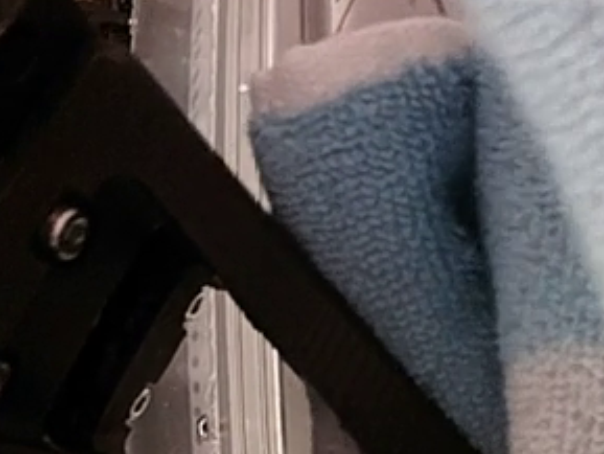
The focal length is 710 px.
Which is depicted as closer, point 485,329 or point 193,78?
point 485,329

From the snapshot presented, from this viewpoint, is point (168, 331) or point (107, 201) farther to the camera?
point (168, 331)

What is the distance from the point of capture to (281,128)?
0.284 feet

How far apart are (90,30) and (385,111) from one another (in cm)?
4.1

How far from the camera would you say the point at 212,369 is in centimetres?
26.5

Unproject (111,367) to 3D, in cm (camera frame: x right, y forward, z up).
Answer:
(-3.1, 11.0, -2.2)

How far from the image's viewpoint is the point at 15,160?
85 millimetres

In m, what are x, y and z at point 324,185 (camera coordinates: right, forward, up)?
(0.003, 0.085, 0.005)

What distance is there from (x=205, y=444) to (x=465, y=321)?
216mm

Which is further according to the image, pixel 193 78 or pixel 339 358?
pixel 193 78

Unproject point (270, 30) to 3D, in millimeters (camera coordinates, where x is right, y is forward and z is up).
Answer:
(-11, 225, 64)

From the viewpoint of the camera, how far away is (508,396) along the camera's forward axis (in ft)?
0.258

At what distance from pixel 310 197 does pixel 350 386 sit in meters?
0.023

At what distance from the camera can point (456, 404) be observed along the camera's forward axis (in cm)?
8.4

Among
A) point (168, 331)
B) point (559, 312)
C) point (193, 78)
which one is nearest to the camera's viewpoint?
point (559, 312)

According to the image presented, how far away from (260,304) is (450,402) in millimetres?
26

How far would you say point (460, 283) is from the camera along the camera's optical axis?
0.276ft

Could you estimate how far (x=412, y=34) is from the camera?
0.088 meters

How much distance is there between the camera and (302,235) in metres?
0.089

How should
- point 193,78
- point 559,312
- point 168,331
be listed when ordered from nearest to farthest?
1. point 559,312
2. point 168,331
3. point 193,78

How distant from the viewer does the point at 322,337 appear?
3.34 inches

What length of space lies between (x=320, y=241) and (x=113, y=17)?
35.26 inches

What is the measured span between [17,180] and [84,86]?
0.015 metres
